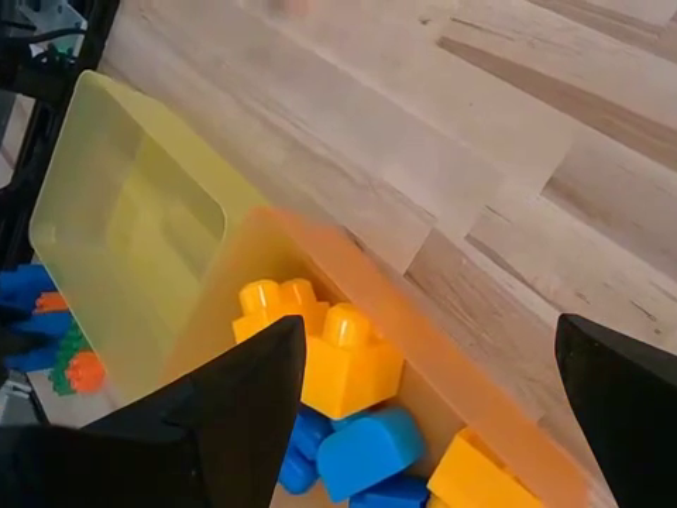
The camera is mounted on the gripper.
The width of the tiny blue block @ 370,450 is 3.6 cm.
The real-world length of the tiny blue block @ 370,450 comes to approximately 6.8 cm.
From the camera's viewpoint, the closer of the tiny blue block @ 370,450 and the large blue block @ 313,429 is the tiny blue block.
